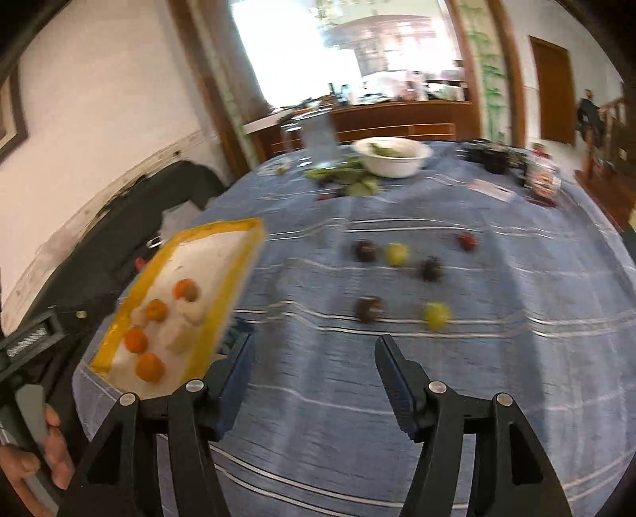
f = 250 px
The nearer to the camera, of the loose fruits at (x=370, y=309) and the spot at (x=388, y=429), is the spot at (x=388, y=429).
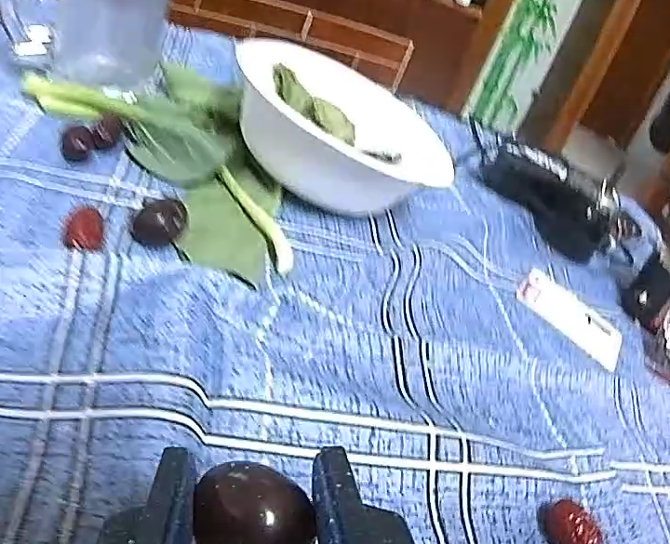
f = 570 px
The nearer to the camera, of the red date at (x=84, y=229) and the glossy dark plum at (x=254, y=519), is the glossy dark plum.
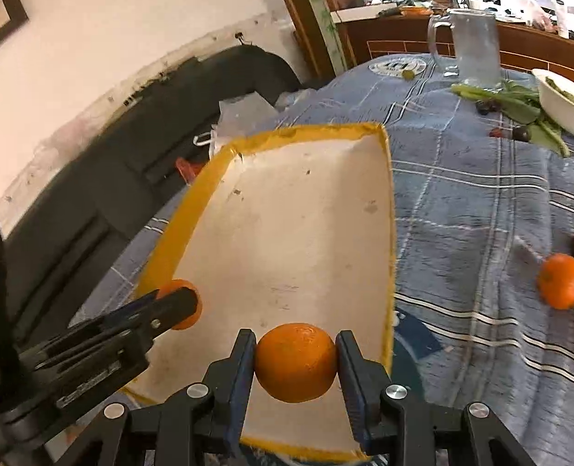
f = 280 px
The nearer to the camera, of the spot at (x=223, y=39) and the spot at (x=337, y=406), is the spot at (x=337, y=406).
